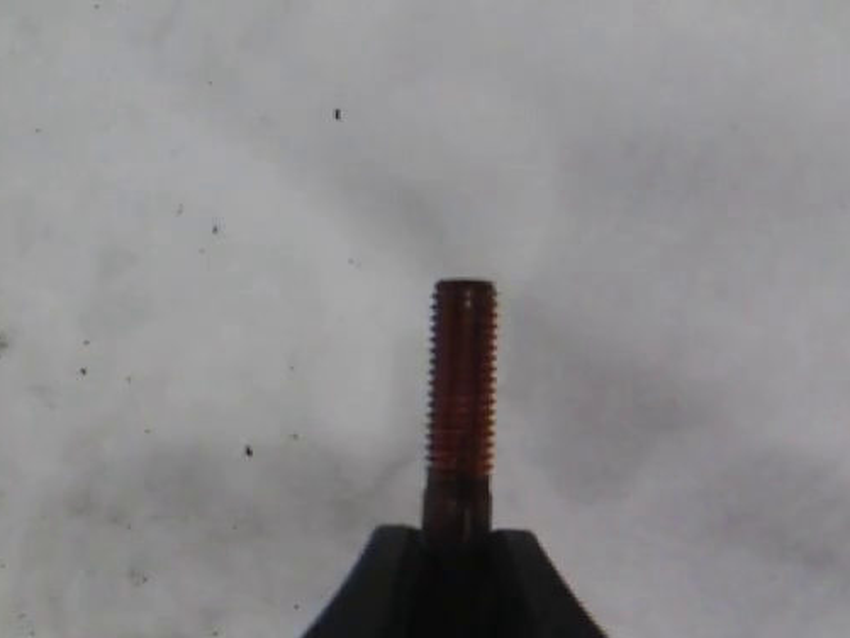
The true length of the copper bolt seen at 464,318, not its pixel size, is 3.4 cm.
